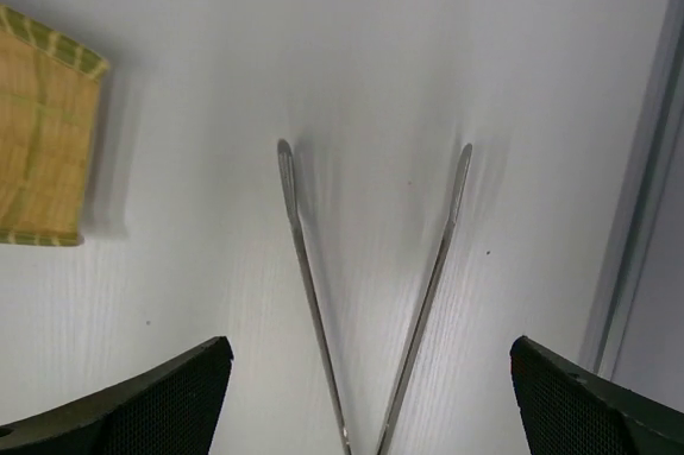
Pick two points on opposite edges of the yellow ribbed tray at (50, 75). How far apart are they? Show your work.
True size ≈ 13.6 cm
Edge pixels: (53, 31), (53, 245)
Size in the image = 245 − 31 = 214 px
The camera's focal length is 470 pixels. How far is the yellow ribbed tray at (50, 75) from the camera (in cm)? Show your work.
Depth = focal length × true size ÷ size in the image = 470 × 13.6 ÷ 214 = 29.9 cm
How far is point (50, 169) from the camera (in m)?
0.314
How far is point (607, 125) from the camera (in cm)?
32.7
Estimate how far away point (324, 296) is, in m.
0.349
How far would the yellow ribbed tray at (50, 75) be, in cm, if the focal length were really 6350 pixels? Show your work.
Depth = focal length × true size ÷ size in the image = 6350 × 13.6 ÷ 214 = 403.6 cm
